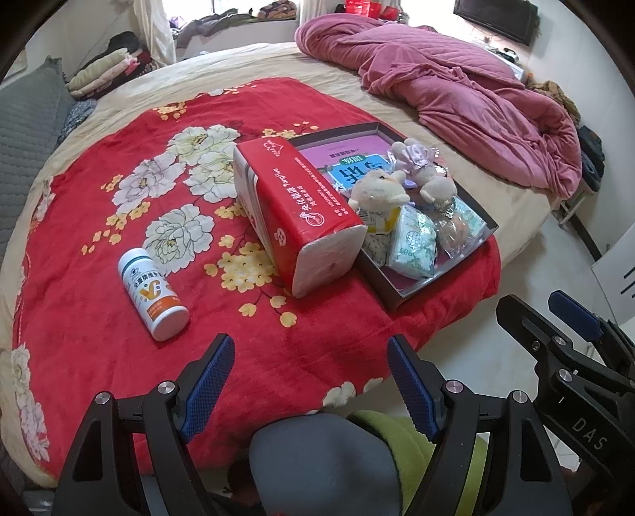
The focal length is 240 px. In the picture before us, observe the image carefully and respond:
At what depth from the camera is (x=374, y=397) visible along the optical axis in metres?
0.62

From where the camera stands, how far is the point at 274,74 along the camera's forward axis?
66.8 cm

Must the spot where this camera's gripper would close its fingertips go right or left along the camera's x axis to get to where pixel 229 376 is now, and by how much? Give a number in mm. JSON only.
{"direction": "left", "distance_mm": 76}

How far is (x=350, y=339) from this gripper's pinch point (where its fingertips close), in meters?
0.11

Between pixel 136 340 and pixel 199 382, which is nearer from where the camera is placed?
pixel 199 382

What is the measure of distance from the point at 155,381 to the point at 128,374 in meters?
0.04

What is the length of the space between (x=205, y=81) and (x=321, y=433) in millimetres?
1076

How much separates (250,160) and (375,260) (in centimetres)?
17.5

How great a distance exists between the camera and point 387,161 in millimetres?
382

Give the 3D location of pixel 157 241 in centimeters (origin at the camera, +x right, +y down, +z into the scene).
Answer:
(-21.0, -4.1, 28.2)

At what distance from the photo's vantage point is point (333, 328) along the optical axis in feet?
0.76

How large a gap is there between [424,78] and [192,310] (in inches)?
27.50

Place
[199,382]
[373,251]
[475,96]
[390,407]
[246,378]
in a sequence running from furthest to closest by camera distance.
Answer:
[390,407] → [475,96] → [373,251] → [246,378] → [199,382]

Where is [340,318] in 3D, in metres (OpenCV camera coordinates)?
(0.027, 0.046, 0.239)

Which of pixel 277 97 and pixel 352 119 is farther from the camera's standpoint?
pixel 277 97

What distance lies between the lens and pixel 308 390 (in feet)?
0.69

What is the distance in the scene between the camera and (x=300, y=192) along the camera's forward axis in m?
0.22

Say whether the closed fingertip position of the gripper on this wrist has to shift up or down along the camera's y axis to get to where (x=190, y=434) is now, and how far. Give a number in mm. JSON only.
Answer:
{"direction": "down", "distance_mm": 21}

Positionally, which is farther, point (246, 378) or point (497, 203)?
point (497, 203)

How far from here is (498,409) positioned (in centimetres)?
6.1

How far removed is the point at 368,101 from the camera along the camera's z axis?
558 mm

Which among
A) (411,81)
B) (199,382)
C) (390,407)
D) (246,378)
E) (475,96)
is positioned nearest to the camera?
(199,382)

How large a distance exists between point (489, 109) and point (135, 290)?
0.75m

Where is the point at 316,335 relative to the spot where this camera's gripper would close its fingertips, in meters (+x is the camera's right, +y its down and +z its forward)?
(0.003, 0.025, 0.094)

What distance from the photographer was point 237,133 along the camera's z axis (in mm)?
419

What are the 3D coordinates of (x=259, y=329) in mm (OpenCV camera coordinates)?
(-51, 55, 226)

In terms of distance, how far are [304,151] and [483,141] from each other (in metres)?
0.40
